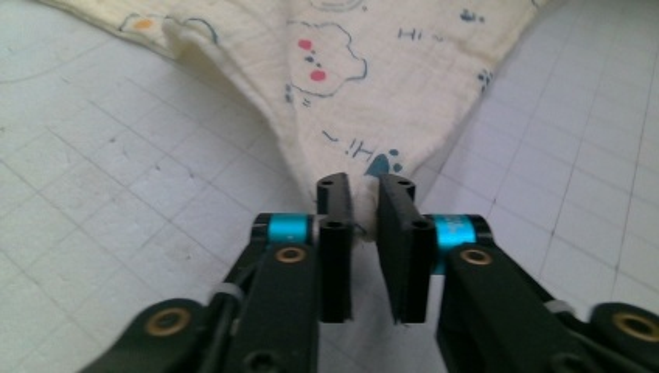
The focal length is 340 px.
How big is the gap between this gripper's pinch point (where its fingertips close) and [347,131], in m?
0.03

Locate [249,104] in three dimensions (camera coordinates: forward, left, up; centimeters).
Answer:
(15.2, 3.6, 3.6)

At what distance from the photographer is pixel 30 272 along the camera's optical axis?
0.351ft

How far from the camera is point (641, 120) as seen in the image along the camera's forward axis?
16.3 centimetres

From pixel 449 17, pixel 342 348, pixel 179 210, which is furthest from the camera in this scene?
pixel 449 17

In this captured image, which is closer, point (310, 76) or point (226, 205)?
point (226, 205)

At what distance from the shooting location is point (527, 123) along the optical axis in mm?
157

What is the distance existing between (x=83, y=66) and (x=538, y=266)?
214mm

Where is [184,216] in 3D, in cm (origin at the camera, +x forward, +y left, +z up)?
(12.1, 5.2, -1.1)

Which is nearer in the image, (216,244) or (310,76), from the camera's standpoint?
(216,244)

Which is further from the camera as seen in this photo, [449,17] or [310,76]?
[449,17]

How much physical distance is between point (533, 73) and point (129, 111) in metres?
0.20

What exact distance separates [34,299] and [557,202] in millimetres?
187

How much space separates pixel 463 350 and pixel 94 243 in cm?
11.7

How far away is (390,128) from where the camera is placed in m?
0.13

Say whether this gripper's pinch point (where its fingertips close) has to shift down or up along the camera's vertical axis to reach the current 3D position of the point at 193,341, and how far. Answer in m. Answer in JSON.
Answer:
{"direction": "down", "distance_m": 0.016}

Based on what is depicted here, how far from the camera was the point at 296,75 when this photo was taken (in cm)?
15.0

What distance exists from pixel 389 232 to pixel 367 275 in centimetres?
3.3

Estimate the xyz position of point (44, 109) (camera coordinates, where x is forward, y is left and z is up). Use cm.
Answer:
(14.4, 12.2, 3.3)

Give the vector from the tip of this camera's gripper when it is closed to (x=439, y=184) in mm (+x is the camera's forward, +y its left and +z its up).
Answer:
(21, -33, 7)

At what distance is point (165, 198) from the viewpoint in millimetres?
124

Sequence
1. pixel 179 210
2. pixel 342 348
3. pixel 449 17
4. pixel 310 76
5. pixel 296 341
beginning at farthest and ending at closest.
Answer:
pixel 449 17 > pixel 310 76 > pixel 179 210 > pixel 342 348 > pixel 296 341

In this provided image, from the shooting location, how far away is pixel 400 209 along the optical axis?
0.08 m

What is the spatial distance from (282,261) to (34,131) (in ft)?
0.45

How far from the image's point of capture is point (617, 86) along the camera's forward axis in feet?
0.58

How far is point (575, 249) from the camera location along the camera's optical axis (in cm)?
12.3

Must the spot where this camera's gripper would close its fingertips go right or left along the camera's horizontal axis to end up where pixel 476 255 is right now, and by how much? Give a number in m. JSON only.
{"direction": "right", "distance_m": 0.020}
